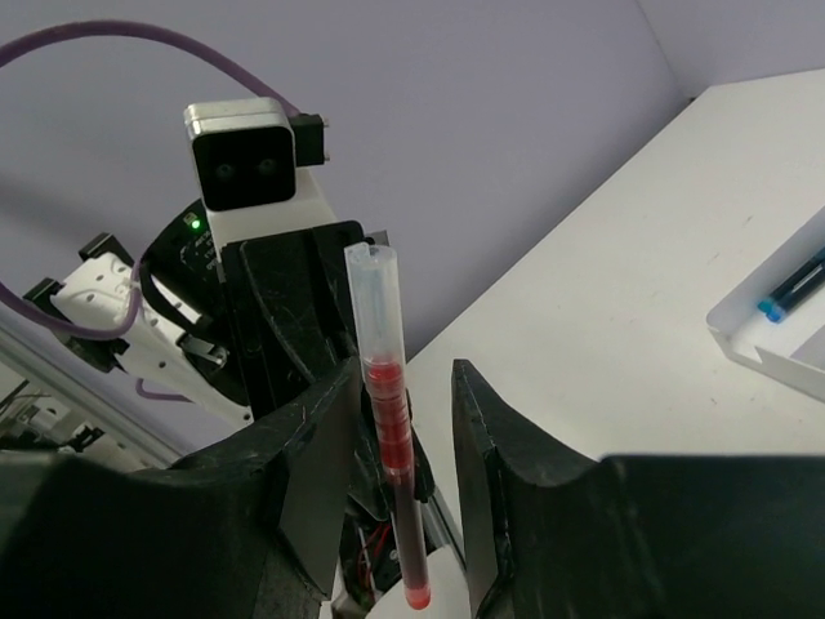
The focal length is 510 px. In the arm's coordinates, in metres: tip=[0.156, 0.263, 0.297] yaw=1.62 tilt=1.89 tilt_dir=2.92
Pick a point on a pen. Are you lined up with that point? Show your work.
Pen: pixel (370, 263)
Where the gripper would land, going straight down: below the picture
Gap right in the picture ~ 0.020 m
Gap up in the picture ~ -0.017 m (measured parallel to the ground, though from here the point appears above the landing spot)
Picture right, in the arm's axes = (cos(yaw), sin(yaw)) = (cos(1.62), sin(1.62)) = (-0.049, 0.999)
Picture up, in the arm's axes = (-sin(yaw), cos(yaw)) = (-0.999, -0.049)
Move = gap right * picture right + gap up * picture up = 0.020 * (-0.049, 0.999) + (-0.017) * (-0.999, -0.049) = (0.016, 0.021) m
Target = tip + move = (0.156, 0.263) + (0.016, 0.021) = (0.172, 0.284) m
Distance to move = sqrt(0.016**2 + 0.021**2) = 0.026 m
Lined up (within 0.02 m)? 0.026 >= 0.02, so no
